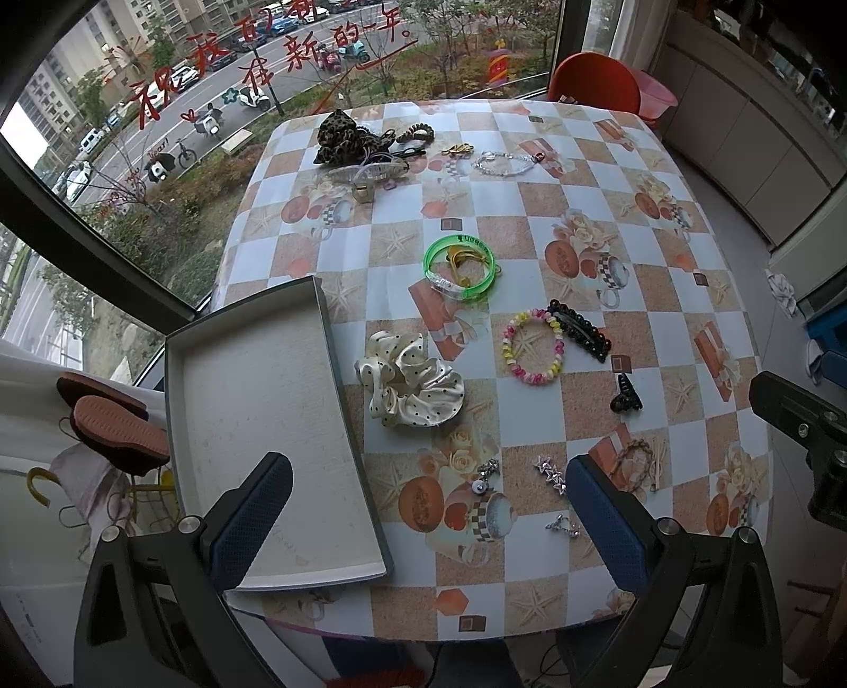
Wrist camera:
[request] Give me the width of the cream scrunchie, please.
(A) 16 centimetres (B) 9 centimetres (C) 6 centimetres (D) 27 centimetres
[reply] B
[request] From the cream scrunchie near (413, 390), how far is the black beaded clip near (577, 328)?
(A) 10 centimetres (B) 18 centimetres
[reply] B
